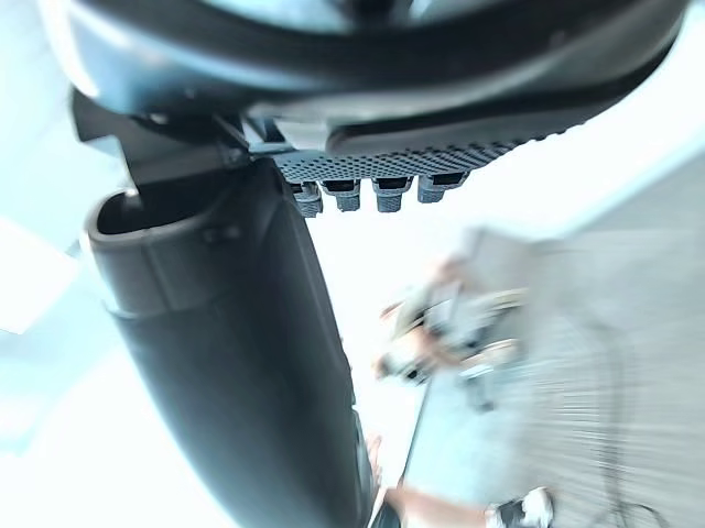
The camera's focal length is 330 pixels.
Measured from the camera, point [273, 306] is 7 cm away.
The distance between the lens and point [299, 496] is 8 cm.
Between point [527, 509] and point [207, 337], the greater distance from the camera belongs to point [527, 509].
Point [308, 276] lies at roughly 7 cm from the camera.
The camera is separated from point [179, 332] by 6 cm.
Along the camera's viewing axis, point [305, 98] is 5 cm out.
